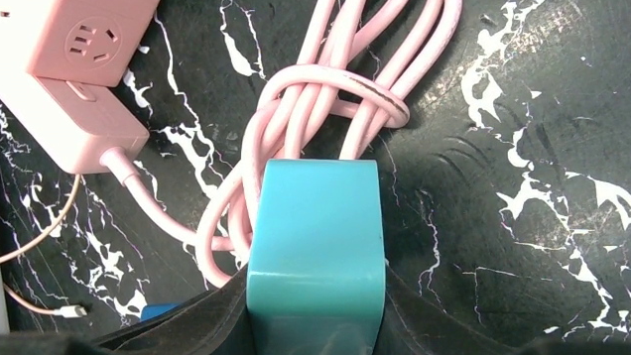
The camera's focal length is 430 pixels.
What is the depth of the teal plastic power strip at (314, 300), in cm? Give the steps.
Real span ~ 3.2 cm
Edge pixels: (247, 300), (384, 300)
Apparent span = 384 - 247 = 137 px
Distance from the camera = focal length * real span / apparent span = 430 * 3.2 / 137 = 10.0 cm
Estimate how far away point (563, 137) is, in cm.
18.6
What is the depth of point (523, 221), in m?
0.20
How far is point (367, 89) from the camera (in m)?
0.18
